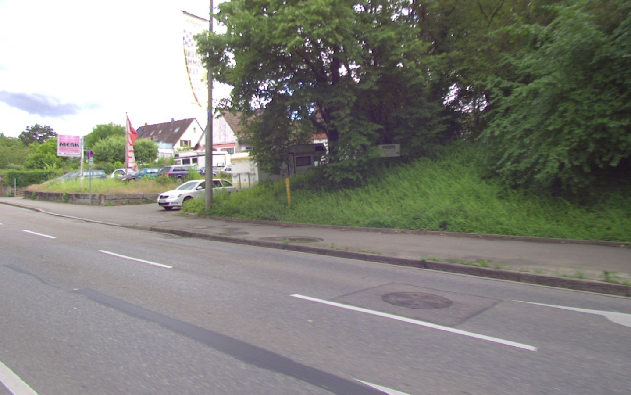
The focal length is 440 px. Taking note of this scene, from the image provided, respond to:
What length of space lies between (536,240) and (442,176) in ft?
16.9

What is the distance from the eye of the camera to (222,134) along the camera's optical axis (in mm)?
45422

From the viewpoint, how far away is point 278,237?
11484 millimetres

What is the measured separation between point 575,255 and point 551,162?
2.98 meters

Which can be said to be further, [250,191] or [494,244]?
[250,191]

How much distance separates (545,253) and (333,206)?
25.0ft

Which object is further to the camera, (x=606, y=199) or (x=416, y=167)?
(x=416, y=167)

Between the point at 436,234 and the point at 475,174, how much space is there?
13.9 ft

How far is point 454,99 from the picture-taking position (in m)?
29.5

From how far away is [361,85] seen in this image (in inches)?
572

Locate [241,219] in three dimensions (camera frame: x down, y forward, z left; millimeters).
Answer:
(775, 16021, 2703)

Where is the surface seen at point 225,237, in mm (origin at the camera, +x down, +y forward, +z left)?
(1038, 11735, 2429)

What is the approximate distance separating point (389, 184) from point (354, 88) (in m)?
3.51

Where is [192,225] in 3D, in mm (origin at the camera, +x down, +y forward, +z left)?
(907, 14604, 4124)

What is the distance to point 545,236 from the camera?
10.4 meters

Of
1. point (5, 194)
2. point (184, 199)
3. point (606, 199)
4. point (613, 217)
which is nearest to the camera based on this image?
point (613, 217)

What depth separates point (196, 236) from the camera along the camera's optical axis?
12.6 metres

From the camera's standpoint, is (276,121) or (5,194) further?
(5,194)

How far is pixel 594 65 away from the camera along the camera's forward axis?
11.0 meters

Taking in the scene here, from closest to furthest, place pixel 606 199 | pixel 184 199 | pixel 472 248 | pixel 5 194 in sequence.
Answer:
pixel 472 248
pixel 606 199
pixel 184 199
pixel 5 194

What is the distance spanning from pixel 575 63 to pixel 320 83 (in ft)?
25.0

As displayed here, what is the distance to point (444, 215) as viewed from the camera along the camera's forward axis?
12144mm

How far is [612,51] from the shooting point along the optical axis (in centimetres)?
1011
